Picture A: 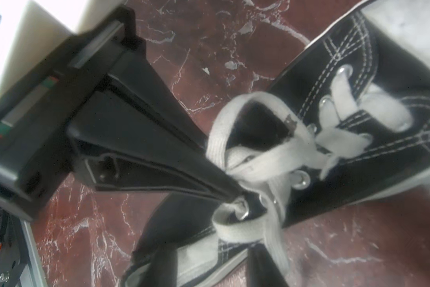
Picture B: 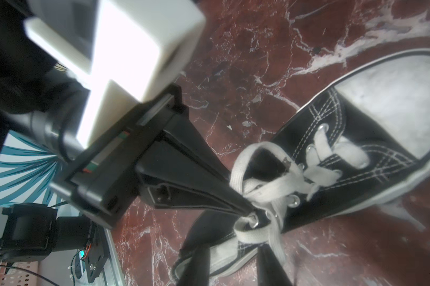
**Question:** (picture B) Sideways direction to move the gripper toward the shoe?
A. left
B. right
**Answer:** B

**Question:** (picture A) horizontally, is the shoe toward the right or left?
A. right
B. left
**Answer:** A

